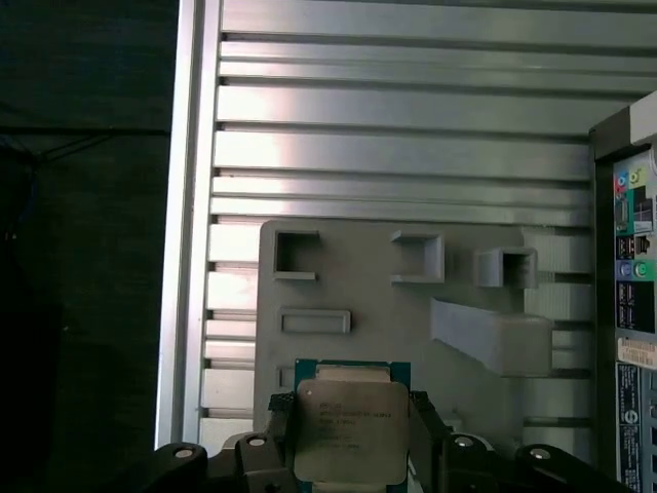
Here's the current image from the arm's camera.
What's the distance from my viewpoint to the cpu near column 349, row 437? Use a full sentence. In this image, the depth of the cpu near column 349, row 437 is roughly 152 mm.
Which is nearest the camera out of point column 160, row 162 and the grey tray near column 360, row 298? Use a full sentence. Depth-wise, of point column 160, row 162 and the grey tray near column 360, row 298, the nearer is the grey tray near column 360, row 298.
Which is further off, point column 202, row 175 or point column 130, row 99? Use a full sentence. Between point column 202, row 175 and point column 130, row 99, the greater distance from the camera belongs to point column 130, row 99.
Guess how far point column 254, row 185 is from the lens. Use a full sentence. The camera sees point column 254, row 185 at a depth of 345 mm.
